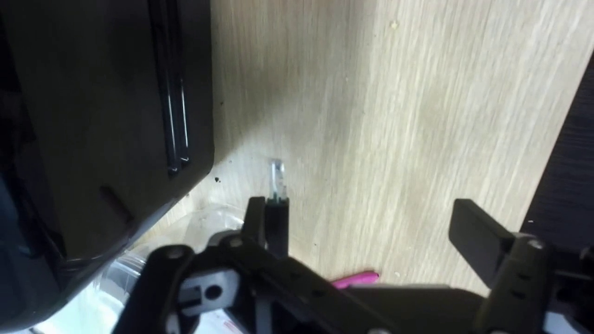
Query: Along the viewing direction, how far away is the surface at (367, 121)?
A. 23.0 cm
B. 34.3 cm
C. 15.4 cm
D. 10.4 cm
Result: A
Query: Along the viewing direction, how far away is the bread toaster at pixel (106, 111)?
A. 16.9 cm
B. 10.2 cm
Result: A
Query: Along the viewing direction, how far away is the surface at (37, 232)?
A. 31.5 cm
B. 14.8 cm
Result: B
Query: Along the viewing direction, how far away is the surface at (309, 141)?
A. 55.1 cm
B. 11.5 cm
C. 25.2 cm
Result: C
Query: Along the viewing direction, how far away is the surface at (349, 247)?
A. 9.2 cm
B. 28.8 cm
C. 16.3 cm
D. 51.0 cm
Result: B
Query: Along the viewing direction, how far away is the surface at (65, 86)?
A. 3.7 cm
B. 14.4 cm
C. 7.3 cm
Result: B
